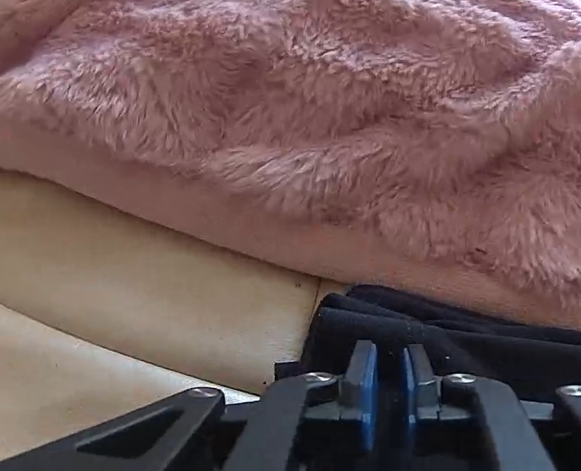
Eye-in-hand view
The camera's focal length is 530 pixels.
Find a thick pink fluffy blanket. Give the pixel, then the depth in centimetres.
(390, 79), 25 cm

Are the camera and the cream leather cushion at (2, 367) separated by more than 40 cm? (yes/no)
no

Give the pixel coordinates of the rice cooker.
not in the image

